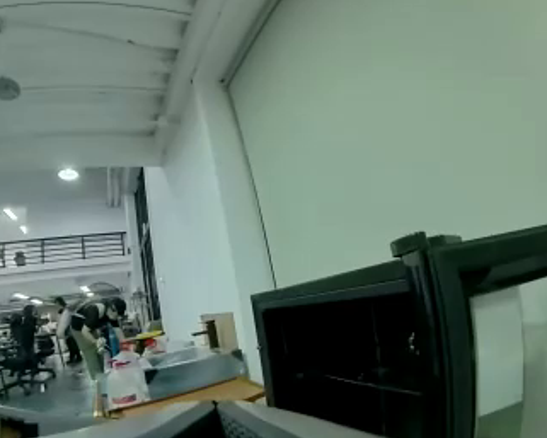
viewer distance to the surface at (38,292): 3.4 metres
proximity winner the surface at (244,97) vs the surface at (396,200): the surface at (396,200)
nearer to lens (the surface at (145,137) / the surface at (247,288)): the surface at (247,288)
